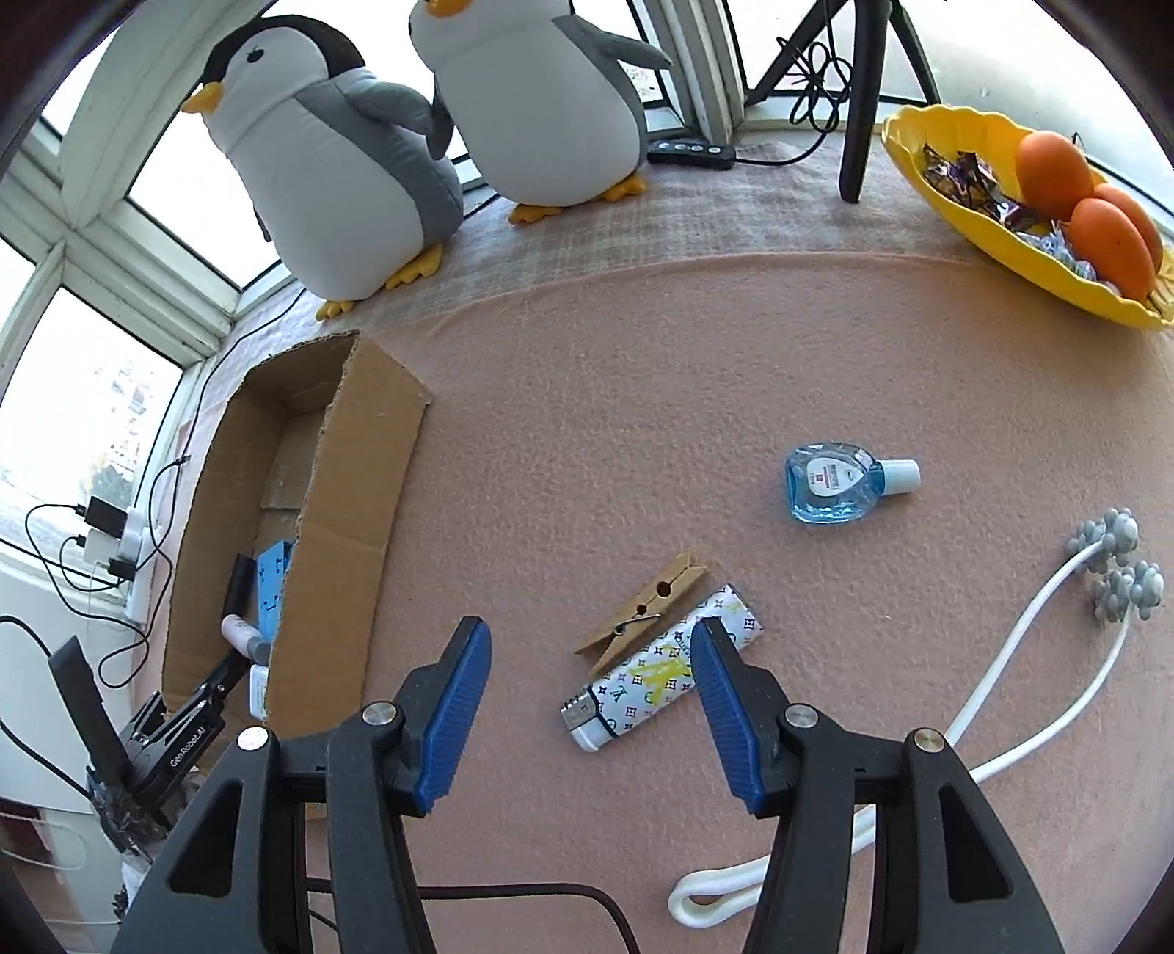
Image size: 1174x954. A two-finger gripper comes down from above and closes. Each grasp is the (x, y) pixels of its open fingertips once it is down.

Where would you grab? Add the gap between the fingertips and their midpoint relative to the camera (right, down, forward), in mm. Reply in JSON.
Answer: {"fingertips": [[839, 427], [863, 550]], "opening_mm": 52, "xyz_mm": [103, -10, 156]}

